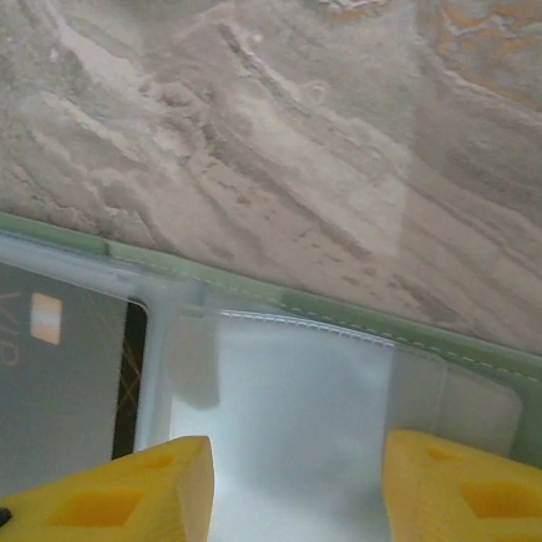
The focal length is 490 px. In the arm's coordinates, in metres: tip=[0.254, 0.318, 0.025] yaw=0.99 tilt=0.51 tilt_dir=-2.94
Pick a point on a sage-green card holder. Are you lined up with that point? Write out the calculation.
Sage-green card holder: at (75, 349)
Spot straight below the gripper: (313, 439)
Gap right in the image: about -0.057 m
Gap up in the image: about 0.016 m
Image right, in the arm's axes = (cos(yaw), sin(yaw)) = (cos(0.99), sin(0.99)) = (0.549, 0.836)
Image up, in the arm's axes = (-sin(yaw), cos(yaw)) = (-0.836, 0.549)
Move = gap right * image right + gap up * image up = -0.057 * (0.549, 0.836) + 0.016 * (-0.836, 0.549) = (-0.045, -0.039) m
Goal = tip + move = (0.254, 0.318) + (-0.045, -0.039) = (0.209, 0.279) m
Distance to move = sqrt((-0.045)^2 + (-0.039)^2) = 0.060 m
Lined up (within 0.02 m)? 0.060 >= 0.02, so no
